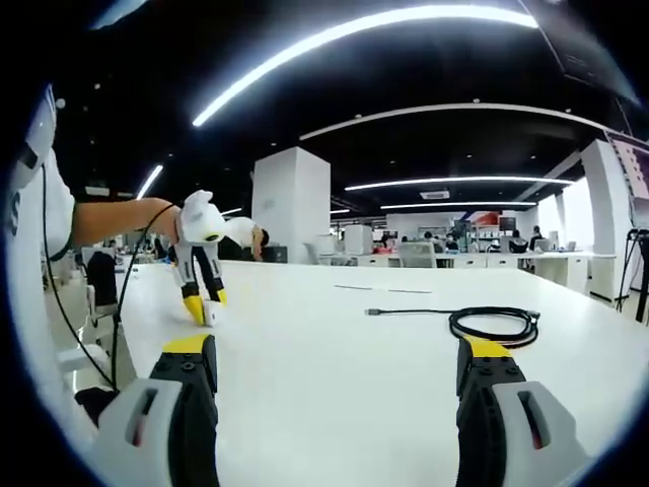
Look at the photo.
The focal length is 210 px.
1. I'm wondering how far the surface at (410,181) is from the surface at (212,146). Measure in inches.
Approximately 174in.
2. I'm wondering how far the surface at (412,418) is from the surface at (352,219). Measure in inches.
Approximately 222in.
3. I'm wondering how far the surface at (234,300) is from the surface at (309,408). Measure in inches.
Approximately 16in.
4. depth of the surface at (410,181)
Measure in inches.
Approximately 190in.
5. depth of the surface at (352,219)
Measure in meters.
Approximately 5.67m.
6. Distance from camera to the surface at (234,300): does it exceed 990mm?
No.
